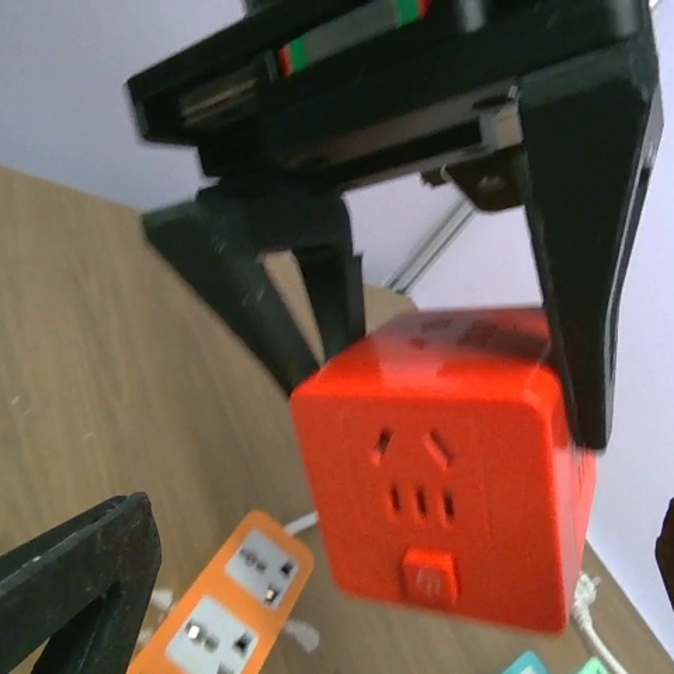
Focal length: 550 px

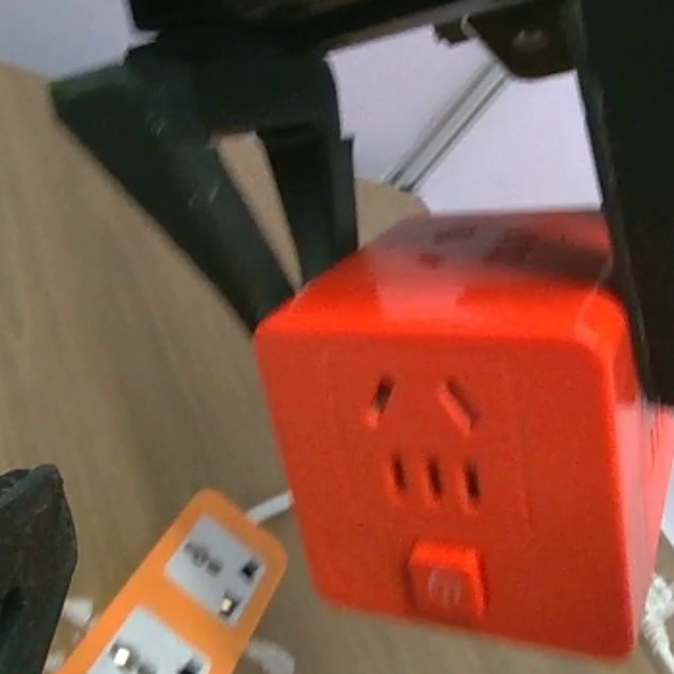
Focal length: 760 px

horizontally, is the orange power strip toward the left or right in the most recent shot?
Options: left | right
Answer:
left
